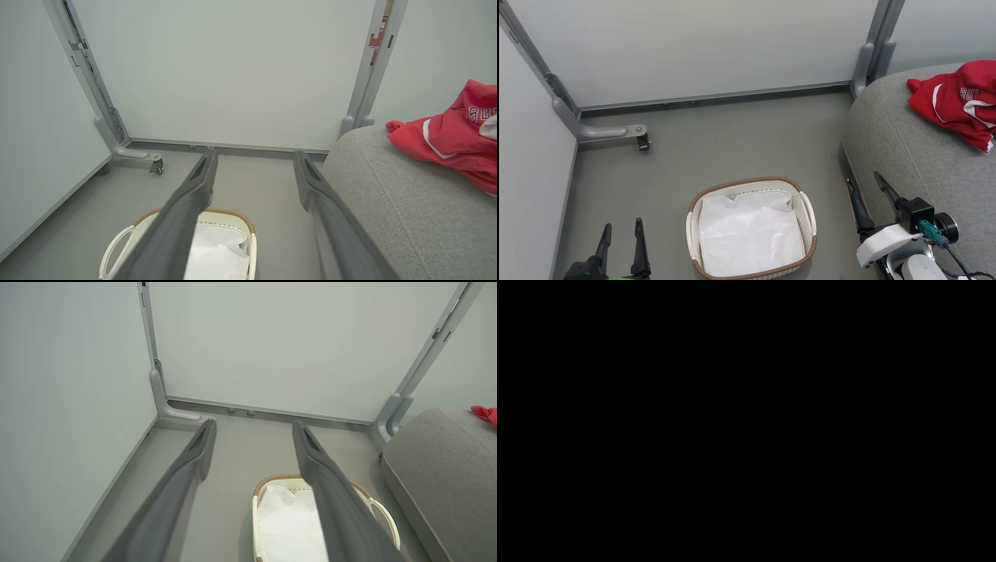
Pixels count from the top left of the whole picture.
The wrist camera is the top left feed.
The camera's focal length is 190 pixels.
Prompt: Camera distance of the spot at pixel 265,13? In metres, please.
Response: 0.551m

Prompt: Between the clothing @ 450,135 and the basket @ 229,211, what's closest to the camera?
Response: the clothing

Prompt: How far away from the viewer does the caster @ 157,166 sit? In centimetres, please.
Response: 77.1cm

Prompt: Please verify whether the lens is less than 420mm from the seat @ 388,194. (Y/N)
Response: Y

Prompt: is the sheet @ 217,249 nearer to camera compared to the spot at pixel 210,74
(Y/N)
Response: Y

